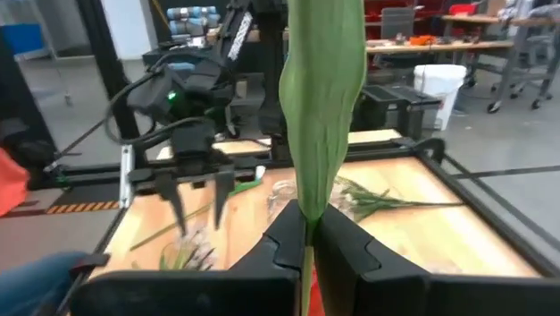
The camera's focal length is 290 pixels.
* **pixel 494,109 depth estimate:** 316.2 cm.
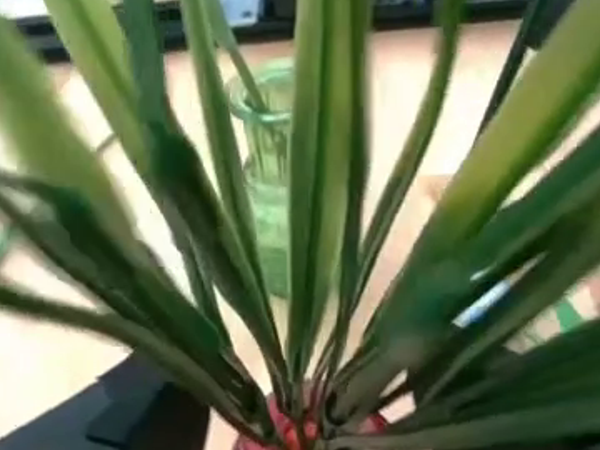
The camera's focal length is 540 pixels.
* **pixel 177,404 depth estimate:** 7.7 cm.
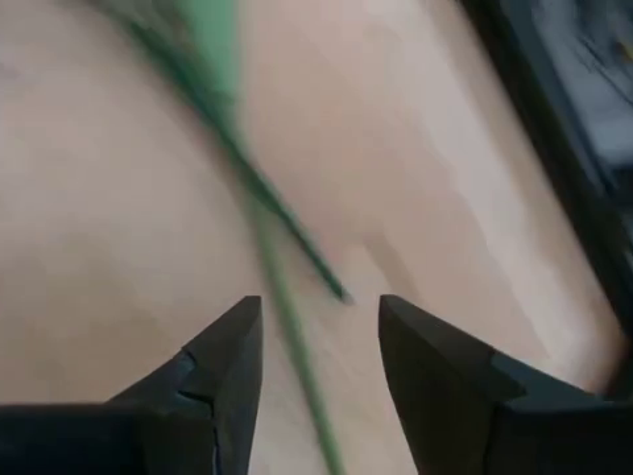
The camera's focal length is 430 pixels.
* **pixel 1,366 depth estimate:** 10.5 cm.
